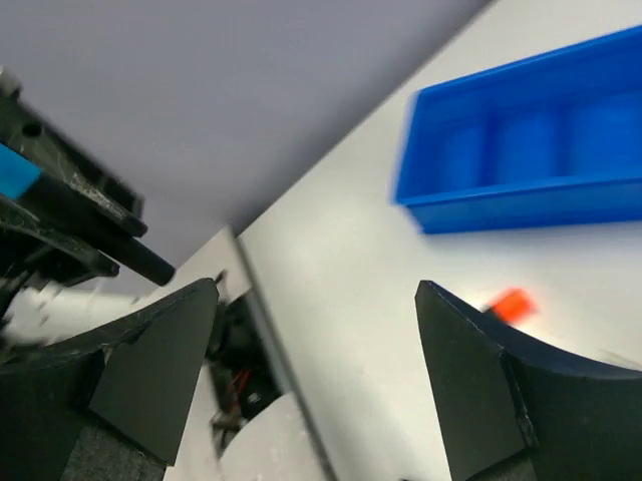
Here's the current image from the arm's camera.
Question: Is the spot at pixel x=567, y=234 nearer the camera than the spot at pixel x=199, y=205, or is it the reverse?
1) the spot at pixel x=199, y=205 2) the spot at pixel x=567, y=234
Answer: 2) the spot at pixel x=567, y=234

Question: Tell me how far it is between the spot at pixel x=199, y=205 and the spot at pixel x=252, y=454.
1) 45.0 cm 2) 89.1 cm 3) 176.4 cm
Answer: 1) 45.0 cm

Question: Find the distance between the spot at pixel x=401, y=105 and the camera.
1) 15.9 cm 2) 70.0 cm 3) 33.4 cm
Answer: 2) 70.0 cm

